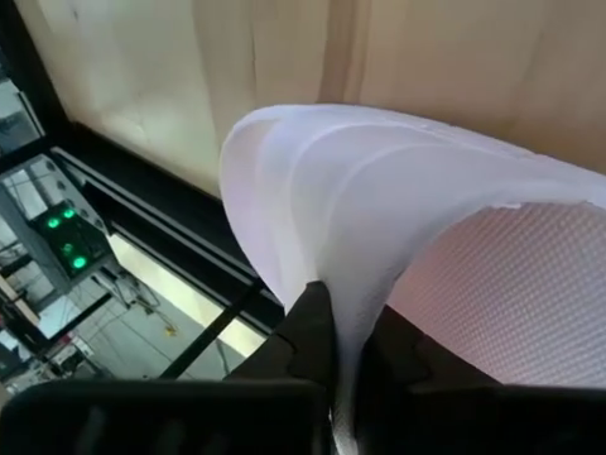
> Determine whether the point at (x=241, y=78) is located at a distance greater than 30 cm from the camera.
nope
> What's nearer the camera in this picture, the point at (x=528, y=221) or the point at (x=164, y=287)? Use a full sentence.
Comparing the point at (x=528, y=221) with the point at (x=164, y=287), the nearer to the camera is the point at (x=528, y=221).
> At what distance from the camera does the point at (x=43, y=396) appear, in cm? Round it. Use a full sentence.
Looking through the camera, the point at (x=43, y=396) is about 3 cm away.
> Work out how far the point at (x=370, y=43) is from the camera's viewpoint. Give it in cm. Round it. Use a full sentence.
The camera is separated from the point at (x=370, y=43) by 13 cm.
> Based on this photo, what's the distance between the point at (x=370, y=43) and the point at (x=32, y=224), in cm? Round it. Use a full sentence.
The segment joining the point at (x=370, y=43) and the point at (x=32, y=224) has a length of 336 cm.
